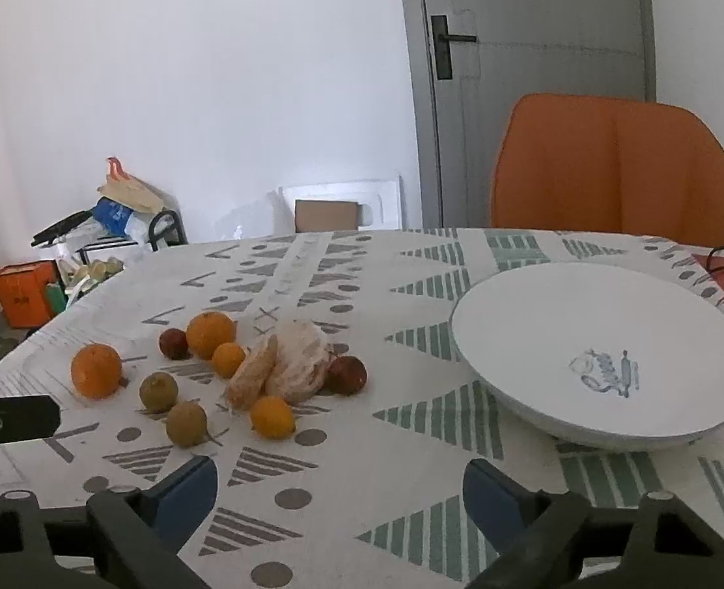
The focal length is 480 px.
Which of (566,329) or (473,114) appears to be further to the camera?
(473,114)

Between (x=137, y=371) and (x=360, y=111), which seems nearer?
(x=137, y=371)

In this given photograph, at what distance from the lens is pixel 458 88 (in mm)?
1593

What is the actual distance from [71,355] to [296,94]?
5.052ft

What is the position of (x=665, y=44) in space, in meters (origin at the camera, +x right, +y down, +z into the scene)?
(1.045, -0.893, 1.275)

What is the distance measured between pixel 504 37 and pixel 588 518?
1.753 metres

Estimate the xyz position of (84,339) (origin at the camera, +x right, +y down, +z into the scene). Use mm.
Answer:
(-271, 39, 419)

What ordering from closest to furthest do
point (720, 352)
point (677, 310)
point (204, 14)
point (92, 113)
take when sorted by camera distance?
point (720, 352)
point (677, 310)
point (204, 14)
point (92, 113)

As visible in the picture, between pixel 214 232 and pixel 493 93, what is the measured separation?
3.816 ft

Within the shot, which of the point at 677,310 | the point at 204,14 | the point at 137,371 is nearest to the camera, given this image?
the point at 677,310

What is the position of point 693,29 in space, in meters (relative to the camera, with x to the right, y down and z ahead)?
(1.004, -0.836, 1.054)

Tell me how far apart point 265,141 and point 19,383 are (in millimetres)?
1598

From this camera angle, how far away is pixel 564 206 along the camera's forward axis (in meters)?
0.736

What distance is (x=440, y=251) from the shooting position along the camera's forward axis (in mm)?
510

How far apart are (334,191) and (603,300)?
155.5 cm

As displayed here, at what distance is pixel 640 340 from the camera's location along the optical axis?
0.316m

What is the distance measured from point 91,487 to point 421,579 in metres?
0.200

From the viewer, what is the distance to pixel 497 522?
0.102 meters

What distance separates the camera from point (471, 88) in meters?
1.584

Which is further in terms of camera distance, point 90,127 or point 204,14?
point 90,127

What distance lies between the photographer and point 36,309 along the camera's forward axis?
215.7 cm

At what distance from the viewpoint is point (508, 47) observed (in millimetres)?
1493

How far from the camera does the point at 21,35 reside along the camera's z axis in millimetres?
1677
